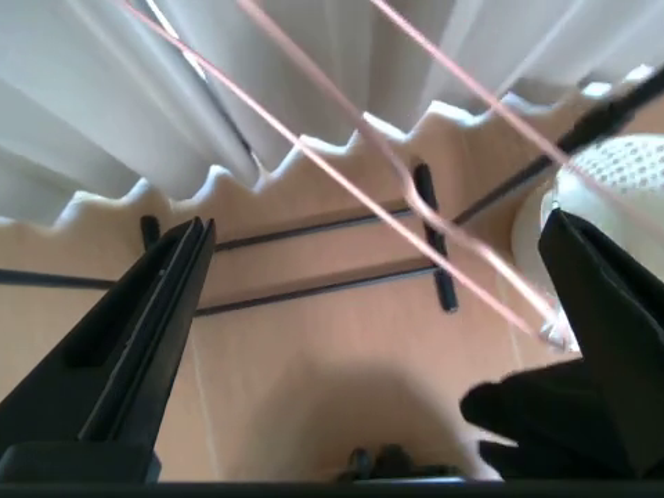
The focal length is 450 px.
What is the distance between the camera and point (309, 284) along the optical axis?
1237 millimetres

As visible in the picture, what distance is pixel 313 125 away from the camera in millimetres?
1154

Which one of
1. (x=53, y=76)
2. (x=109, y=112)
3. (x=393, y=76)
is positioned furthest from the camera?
(x=393, y=76)

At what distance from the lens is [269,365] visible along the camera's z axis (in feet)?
3.959

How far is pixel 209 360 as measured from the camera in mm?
1211

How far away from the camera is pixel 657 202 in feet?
3.577

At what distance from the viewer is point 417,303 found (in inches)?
48.19

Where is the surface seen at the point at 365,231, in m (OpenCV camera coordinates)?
(0.094, -0.048, 1.257)

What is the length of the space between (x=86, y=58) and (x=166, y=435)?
36.54 inches

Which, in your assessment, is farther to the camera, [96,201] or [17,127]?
[96,201]

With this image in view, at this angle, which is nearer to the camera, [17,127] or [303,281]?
[17,127]

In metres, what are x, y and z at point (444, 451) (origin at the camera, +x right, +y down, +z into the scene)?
(0.290, 0.521, 1.160)

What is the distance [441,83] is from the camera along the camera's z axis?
1.011 meters

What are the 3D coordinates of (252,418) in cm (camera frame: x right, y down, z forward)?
(-20.5, 43.9, 118.3)

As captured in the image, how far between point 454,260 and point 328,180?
0.410 m

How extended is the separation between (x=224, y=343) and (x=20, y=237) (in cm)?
64.9

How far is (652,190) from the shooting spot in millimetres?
1090

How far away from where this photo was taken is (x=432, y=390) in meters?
1.187

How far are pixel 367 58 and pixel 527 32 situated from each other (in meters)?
0.304

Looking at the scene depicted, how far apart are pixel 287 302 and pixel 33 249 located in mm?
716

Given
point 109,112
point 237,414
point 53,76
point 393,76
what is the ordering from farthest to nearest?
point 237,414 > point 393,76 > point 109,112 > point 53,76

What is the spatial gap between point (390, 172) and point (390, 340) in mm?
464
